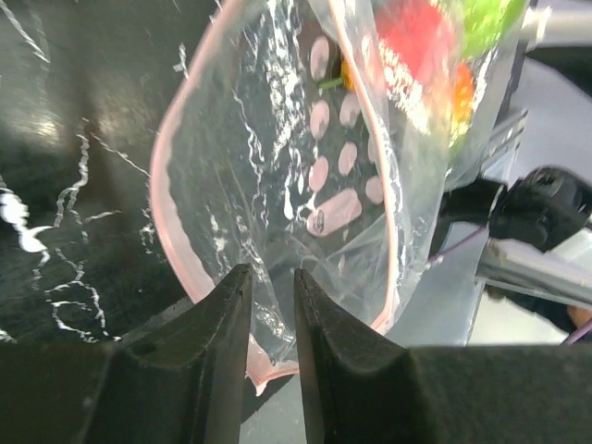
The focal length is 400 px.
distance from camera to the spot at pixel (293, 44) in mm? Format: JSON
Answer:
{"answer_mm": 246}
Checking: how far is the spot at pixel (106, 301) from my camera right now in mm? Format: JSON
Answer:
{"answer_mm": 202}
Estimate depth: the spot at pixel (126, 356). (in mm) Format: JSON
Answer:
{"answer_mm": 38}
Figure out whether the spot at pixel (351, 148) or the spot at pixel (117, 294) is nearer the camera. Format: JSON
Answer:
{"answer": "spot at pixel (117, 294)"}
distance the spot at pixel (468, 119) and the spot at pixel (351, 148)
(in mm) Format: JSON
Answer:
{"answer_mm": 103}
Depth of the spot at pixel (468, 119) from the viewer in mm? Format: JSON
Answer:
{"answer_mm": 342}
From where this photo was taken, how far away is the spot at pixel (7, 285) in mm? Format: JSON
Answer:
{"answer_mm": 163}
